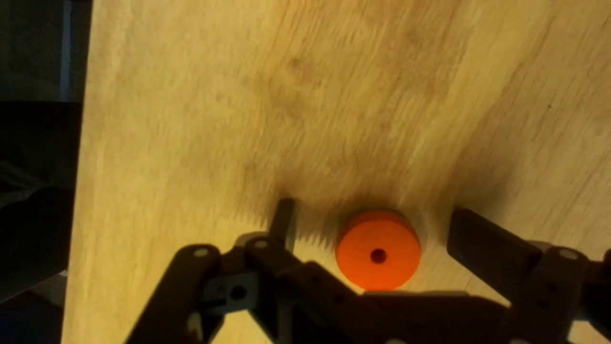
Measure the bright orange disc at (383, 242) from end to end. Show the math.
Real span ≈ 3.6 cm
Edges: (361, 287), (398, 215)
Span in pixels = √((398 - 361)² + (287 - 215)²) = 81 px
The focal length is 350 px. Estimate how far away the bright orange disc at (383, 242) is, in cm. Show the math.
Depth = focal length · real span / span in pixels = 350 · 3.6 / 81 = 15.6 cm
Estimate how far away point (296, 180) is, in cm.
15.4
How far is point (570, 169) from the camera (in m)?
0.141
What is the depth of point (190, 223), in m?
0.166
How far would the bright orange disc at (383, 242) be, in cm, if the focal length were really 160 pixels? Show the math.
Depth = focal length · real span / span in pixels = 160 · 3.6 / 81 = 7.1 cm
